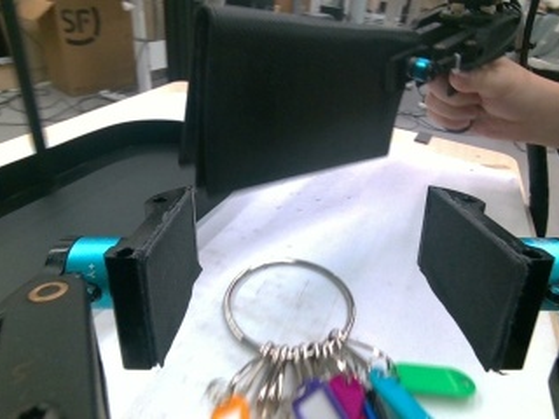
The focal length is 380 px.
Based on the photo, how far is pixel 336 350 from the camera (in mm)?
220

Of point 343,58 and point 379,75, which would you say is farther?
point 379,75

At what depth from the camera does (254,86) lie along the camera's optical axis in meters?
0.21

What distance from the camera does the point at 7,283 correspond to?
0.25 metres

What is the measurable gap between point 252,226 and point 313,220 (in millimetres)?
56

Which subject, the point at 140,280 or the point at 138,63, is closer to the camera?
the point at 140,280

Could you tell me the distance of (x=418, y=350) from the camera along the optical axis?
0.23 m

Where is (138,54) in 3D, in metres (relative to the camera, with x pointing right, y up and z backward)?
(-0.766, 0.841, -2.047)

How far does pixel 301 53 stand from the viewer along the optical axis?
223 millimetres

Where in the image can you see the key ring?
(287, 308)

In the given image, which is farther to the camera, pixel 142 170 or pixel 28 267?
pixel 142 170

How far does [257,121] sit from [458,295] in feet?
0.53

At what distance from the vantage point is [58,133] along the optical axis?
0.47m

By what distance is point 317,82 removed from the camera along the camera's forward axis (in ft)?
0.79

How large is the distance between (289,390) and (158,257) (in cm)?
15.1

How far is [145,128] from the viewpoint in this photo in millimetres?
423

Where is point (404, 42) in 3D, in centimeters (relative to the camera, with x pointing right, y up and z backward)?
(9.2, 12.3, -28.0)

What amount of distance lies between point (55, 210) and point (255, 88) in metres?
0.22
